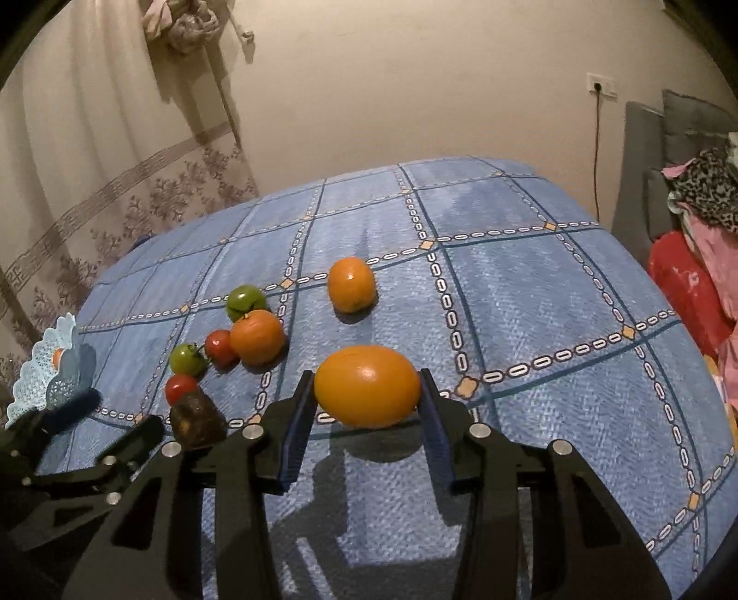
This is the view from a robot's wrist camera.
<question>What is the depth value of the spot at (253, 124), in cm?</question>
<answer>86.4</answer>
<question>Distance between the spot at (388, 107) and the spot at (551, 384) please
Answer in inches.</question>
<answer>40.2</answer>
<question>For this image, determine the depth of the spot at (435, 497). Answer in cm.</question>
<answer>10.5</answer>
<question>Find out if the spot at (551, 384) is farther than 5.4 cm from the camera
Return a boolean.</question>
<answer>True</answer>
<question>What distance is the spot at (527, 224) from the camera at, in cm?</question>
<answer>22.5</answer>
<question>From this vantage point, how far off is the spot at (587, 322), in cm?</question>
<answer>14.3</answer>
